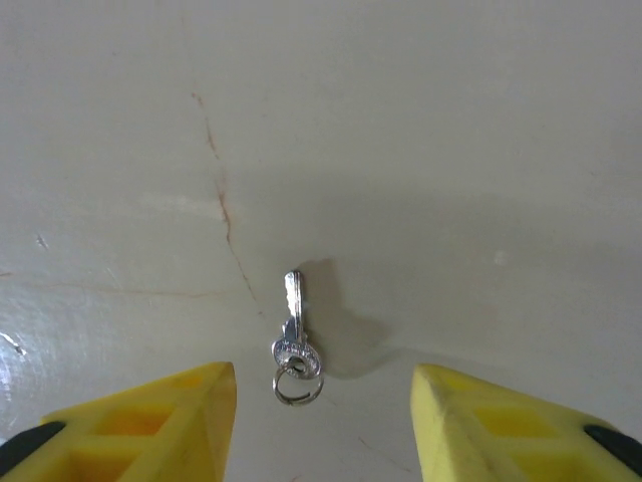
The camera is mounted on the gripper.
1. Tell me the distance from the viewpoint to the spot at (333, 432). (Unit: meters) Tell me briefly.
From where the picture was taken, the spot at (333, 432) is about 0.134 meters away.
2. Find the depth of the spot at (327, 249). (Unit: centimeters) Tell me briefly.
The camera sees the spot at (327, 249) at a depth of 10.2 centimeters.
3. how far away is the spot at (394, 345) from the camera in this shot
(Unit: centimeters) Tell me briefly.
Looking through the camera, the spot at (394, 345) is about 11.3 centimeters away.
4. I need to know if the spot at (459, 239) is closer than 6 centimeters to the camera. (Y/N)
N
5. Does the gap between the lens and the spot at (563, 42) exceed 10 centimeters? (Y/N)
N
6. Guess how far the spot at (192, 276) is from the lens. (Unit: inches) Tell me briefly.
Looking through the camera, the spot at (192, 276) is about 4.4 inches away.
